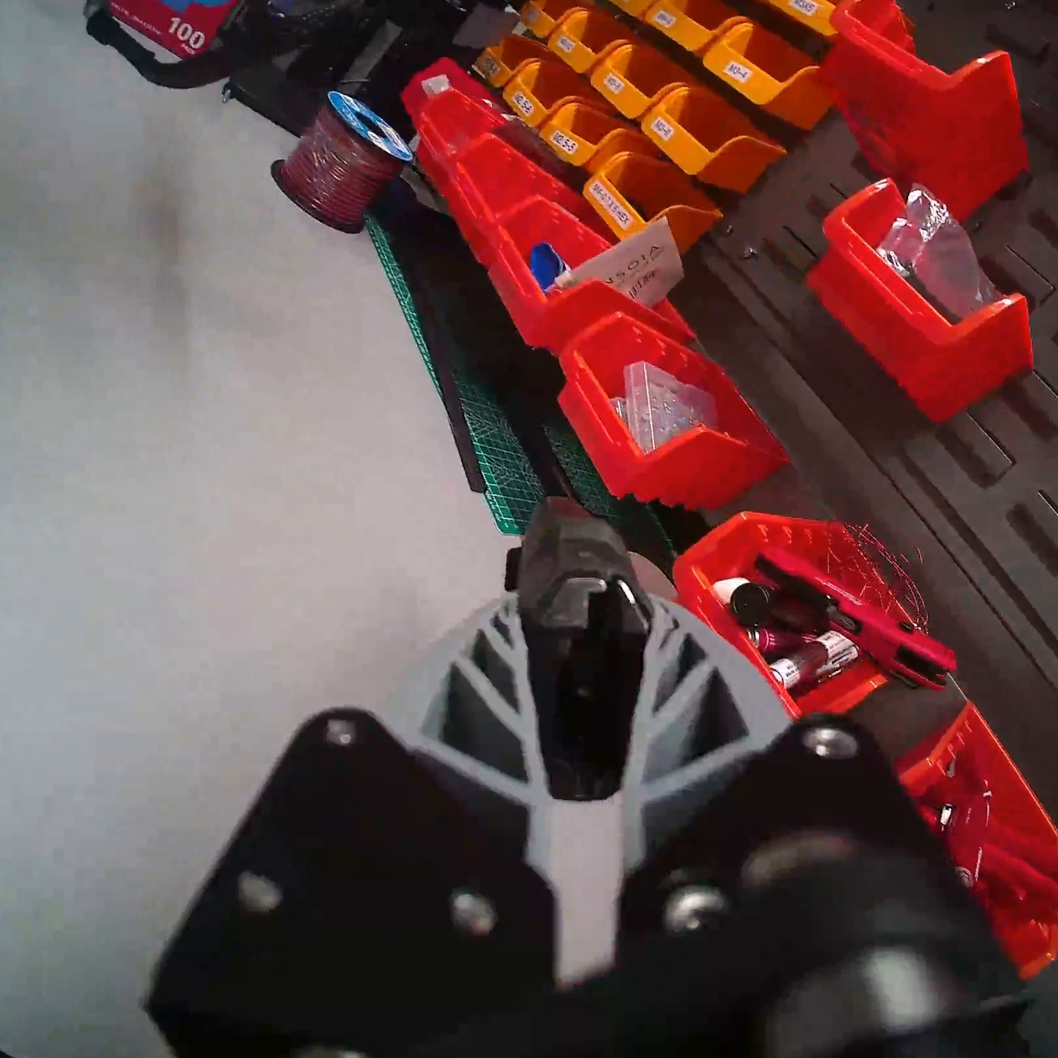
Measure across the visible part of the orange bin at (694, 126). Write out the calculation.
Actual size ≈ 11.2 cm
Edges: (660, 100), (757, 178)
Size in pixels = √((757 - 660)² + (178 - 100)²) = 124 px
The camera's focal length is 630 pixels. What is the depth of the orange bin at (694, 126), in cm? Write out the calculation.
Depth = focal length · actual size / size in pixels = 630 · 11.2 / 124 = 56.9 cm
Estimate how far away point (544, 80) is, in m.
0.68
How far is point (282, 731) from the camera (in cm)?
22.4
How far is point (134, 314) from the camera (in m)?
0.31
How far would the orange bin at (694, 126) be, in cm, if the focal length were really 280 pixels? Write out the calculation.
Depth = focal length · actual size / size in pixels = 280 · 11.2 / 124 = 25.3 cm
